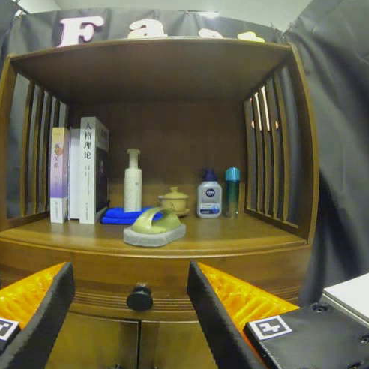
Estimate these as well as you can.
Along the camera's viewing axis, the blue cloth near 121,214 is 51cm out.
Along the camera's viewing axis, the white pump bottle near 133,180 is 57cm out.
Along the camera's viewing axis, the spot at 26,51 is 96cm out.
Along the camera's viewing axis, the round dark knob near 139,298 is 29cm out.
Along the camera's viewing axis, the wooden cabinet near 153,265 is 33cm out.
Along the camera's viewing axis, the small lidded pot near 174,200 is 59cm out.
